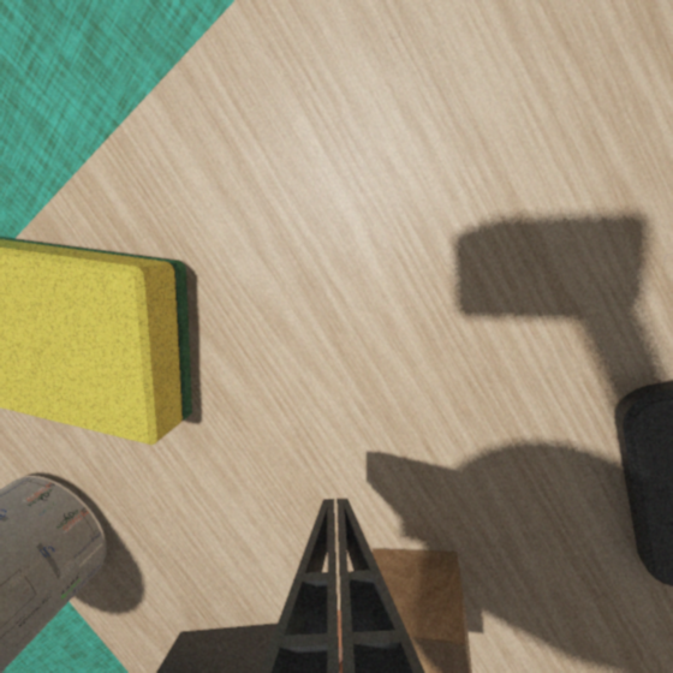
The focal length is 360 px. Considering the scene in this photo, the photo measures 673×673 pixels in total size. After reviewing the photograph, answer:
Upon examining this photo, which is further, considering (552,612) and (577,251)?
(552,612)

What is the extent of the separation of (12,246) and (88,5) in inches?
3.29

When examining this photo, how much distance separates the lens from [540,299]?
0.363 feet

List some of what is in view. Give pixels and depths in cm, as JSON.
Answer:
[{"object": "cube", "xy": [429, 605], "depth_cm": 12.6}, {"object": "sponge", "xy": [94, 338], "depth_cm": 12.4}]

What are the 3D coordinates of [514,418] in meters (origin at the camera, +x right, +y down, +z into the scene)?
(0.061, 0.028, 0.123)

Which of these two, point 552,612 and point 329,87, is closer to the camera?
point 329,87

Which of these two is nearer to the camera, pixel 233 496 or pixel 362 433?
pixel 362 433

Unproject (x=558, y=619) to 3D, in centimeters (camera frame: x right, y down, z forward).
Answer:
(8.8, 11.2, 14.3)

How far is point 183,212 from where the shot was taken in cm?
12.9

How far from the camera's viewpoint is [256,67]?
11.0 centimetres

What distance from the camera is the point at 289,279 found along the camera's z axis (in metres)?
0.13

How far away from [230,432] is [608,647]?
0.566 feet

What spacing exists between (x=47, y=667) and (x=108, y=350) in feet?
0.95

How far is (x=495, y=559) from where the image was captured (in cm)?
14.2

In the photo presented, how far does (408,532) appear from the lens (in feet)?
0.48

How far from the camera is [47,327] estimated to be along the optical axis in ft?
0.42

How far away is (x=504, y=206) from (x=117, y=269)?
0.12 metres

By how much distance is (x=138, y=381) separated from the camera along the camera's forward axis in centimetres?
12.5
